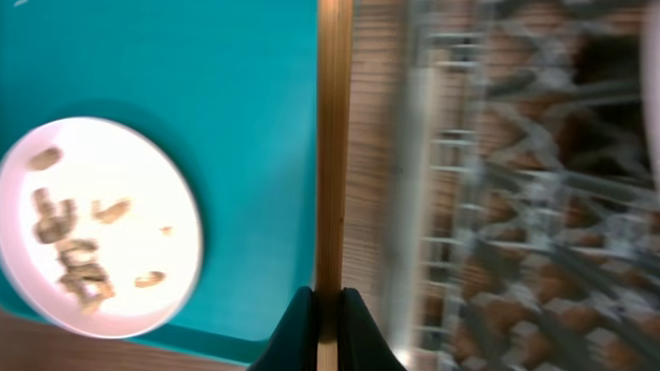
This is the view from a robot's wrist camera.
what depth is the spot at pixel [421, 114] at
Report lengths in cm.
It's about 24.7 cm away.

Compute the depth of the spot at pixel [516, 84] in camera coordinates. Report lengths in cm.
About 23.5 cm from the camera.

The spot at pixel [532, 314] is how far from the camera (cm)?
Estimated at 25.6 cm.

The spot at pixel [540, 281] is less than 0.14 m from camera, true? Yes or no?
No.

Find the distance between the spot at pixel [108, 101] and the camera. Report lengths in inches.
That's 10.8 in.

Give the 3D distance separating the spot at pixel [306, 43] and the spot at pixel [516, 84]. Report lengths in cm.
~15.1 cm

